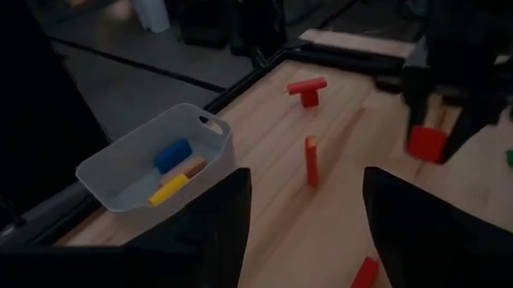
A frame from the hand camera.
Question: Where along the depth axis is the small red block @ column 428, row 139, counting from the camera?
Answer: Close to 314 millimeters.

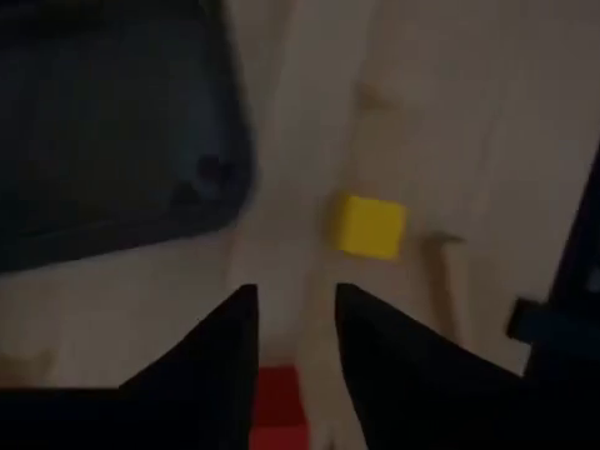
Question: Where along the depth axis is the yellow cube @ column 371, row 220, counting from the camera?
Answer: Close to 217 millimeters.

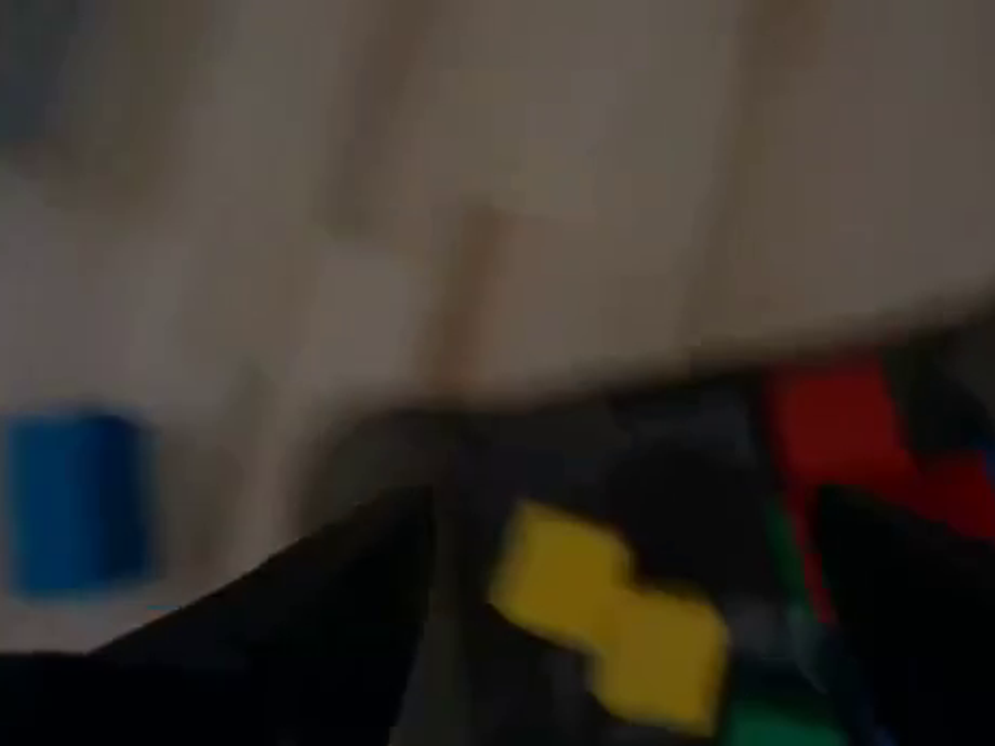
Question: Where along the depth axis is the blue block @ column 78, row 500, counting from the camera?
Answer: Close to 219 millimeters.

